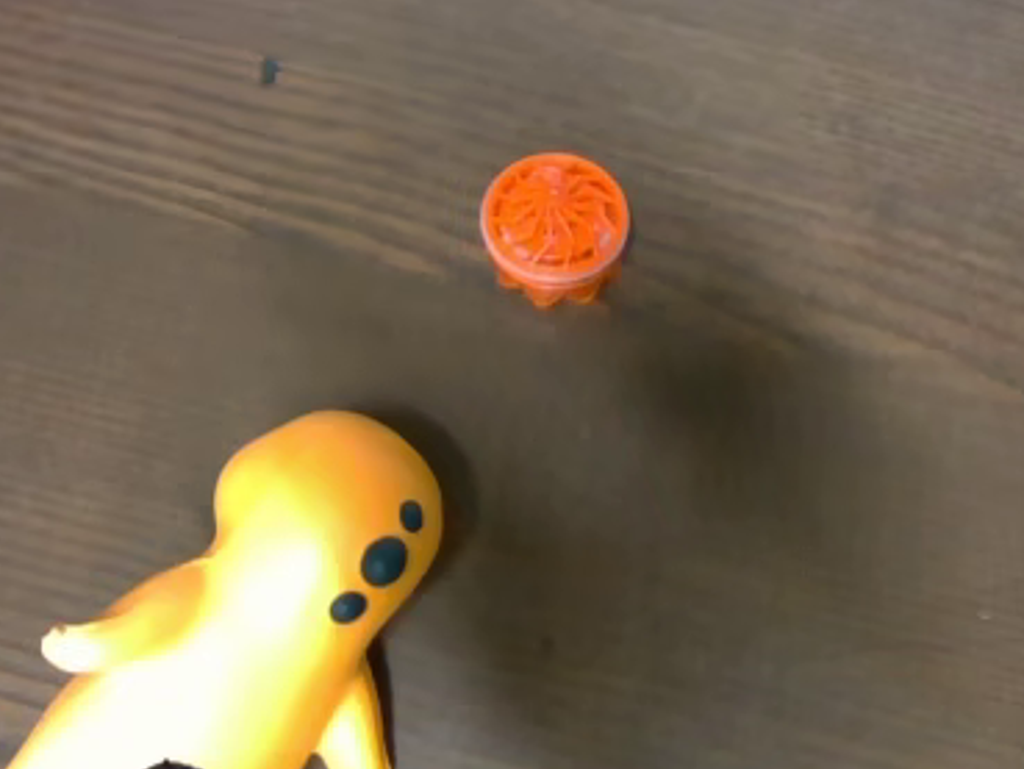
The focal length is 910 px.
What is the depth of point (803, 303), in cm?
33.8
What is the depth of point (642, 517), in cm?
30.8
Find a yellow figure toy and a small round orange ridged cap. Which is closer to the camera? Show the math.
Yellow figure toy: pixel (223, 687), depth ~ 22.4 cm
Small round orange ridged cap: pixel (556, 204), depth ~ 31.4 cm
Depths: 22.4 < 31.4
Closer: yellow figure toy
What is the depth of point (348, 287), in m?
0.33
